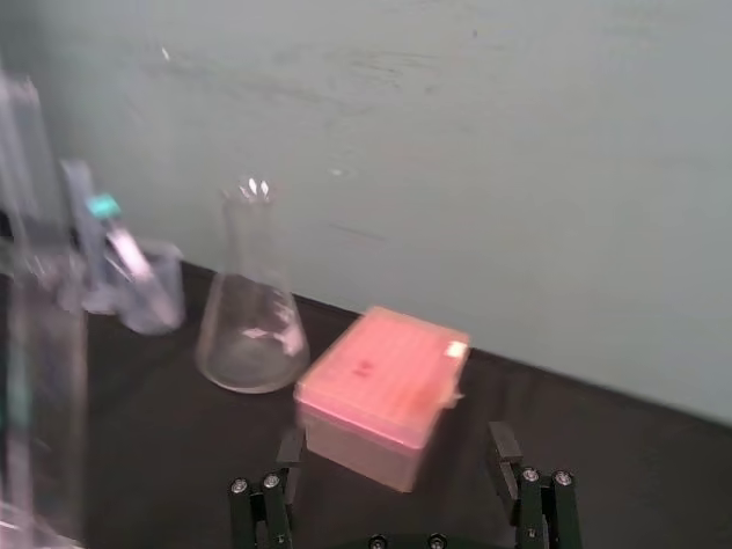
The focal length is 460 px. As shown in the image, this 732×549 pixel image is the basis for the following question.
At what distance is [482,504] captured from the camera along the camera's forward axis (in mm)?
289

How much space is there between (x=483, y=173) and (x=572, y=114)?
0.125m

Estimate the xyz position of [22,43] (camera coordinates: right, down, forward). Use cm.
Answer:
(-60.9, -41.0, 81.5)

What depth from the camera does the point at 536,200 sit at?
0.594 metres

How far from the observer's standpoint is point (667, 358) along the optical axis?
60.0cm

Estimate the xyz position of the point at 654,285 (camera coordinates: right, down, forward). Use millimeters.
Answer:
(370, 14, 576)

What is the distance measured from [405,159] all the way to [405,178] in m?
0.027

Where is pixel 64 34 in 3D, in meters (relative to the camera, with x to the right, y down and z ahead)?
(-0.511, -0.407, 0.776)

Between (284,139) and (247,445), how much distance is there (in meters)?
0.518

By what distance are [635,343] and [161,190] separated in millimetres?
796

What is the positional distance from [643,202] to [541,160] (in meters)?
0.131

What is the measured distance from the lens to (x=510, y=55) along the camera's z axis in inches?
21.63

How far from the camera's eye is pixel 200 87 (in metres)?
0.717

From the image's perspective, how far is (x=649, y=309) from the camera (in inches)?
23.15

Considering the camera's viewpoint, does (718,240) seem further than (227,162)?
No

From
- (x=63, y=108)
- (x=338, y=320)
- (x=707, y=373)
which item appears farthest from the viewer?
(x=63, y=108)

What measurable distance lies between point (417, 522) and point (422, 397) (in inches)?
2.86

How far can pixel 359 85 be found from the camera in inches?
24.73

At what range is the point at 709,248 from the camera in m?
0.540

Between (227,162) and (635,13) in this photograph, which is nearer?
(635,13)

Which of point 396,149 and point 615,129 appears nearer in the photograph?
point 615,129

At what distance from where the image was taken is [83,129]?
83.2 centimetres

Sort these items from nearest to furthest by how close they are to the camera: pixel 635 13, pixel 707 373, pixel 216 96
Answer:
1. pixel 635 13
2. pixel 707 373
3. pixel 216 96
